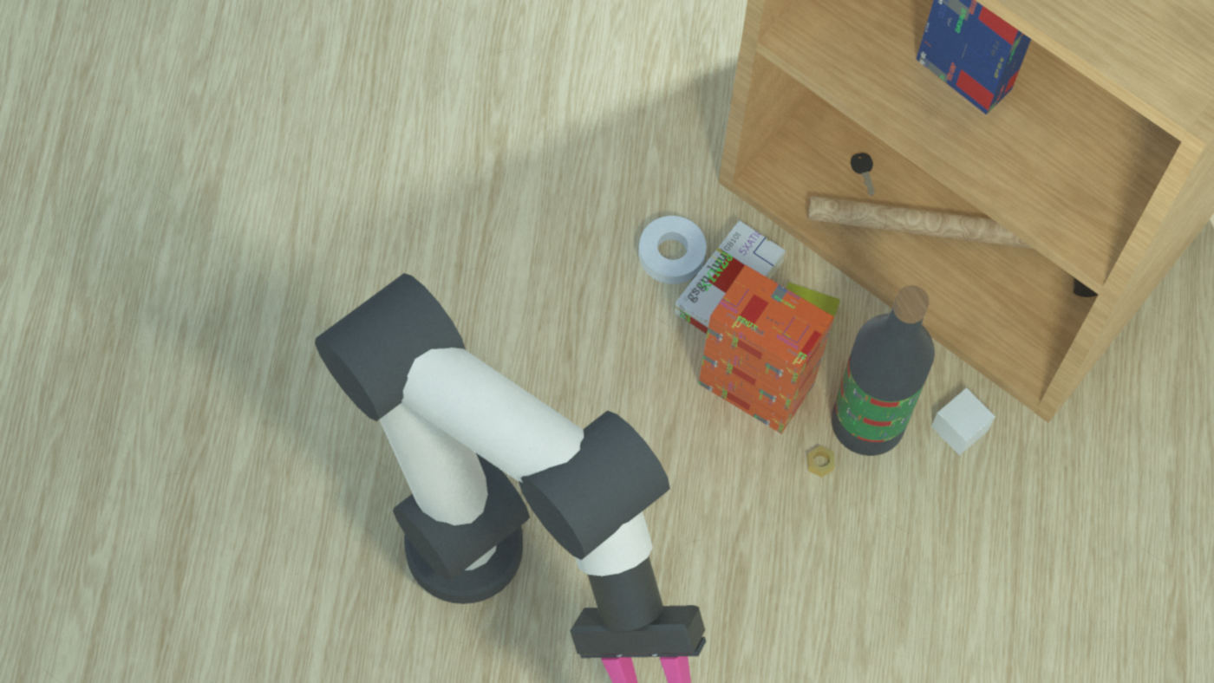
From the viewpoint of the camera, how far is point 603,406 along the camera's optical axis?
7.845 ft

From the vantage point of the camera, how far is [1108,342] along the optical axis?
2.387m

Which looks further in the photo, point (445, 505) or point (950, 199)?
point (950, 199)

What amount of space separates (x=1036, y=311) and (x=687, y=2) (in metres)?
0.512

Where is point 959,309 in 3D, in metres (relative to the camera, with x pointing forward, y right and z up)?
(2.425, 0.361, 0.032)

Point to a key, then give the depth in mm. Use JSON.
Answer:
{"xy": [864, 169], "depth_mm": 2481}

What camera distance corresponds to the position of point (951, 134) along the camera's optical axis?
2169 mm

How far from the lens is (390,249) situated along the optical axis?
2.452 m

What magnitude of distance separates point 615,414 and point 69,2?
910 millimetres

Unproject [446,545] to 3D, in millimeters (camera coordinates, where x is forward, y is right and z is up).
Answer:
(2181, -148, -188)

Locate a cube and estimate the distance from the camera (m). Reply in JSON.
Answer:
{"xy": [962, 421], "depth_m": 2.352}

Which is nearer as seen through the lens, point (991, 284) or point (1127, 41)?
point (1127, 41)

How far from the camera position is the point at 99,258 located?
2438 millimetres

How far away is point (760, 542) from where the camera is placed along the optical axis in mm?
2340

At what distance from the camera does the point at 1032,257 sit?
8.039 ft

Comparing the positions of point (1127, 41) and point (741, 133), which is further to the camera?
point (741, 133)

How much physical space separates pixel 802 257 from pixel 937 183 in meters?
0.165

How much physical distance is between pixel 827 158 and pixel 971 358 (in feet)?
0.870

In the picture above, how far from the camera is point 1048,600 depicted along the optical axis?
7.629ft
